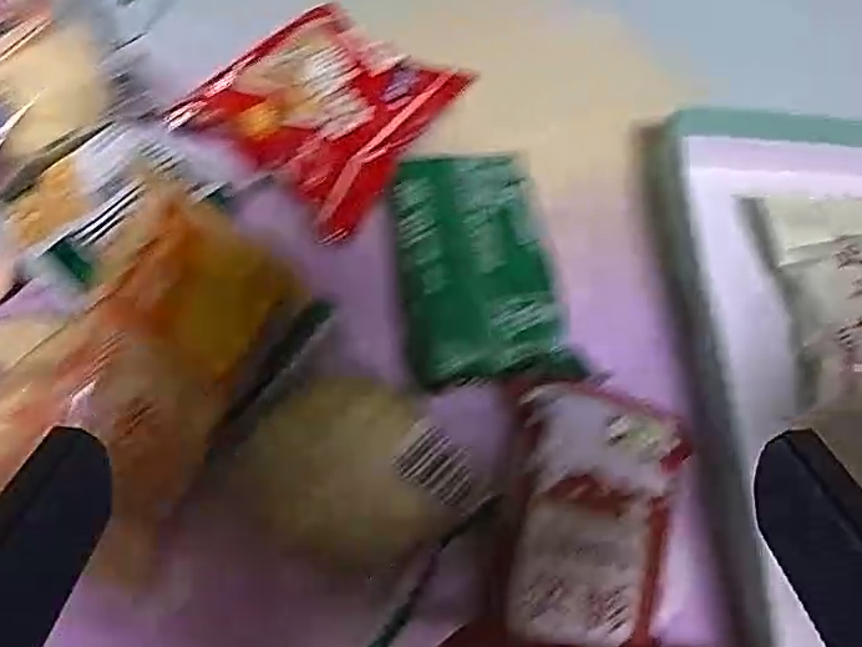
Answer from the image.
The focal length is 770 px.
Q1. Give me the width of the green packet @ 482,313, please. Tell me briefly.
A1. Looks like 1.7 inches.

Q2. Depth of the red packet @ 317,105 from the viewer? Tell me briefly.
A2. Maybe 8.9 inches.

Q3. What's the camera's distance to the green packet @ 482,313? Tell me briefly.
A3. Roughly 8.2 inches.

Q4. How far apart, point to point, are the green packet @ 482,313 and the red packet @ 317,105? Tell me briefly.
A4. Best guess: 3.1 inches.

